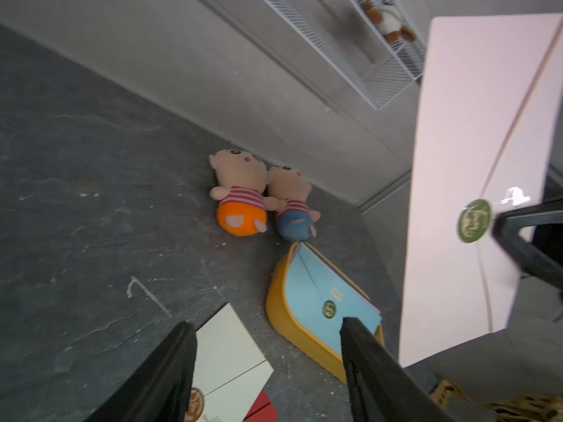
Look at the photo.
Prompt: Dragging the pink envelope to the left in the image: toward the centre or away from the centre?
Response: toward the centre

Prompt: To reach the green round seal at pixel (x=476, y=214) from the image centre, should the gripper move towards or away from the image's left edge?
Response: away from

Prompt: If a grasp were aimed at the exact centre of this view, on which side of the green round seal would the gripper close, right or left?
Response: left

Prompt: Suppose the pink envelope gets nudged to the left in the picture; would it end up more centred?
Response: yes

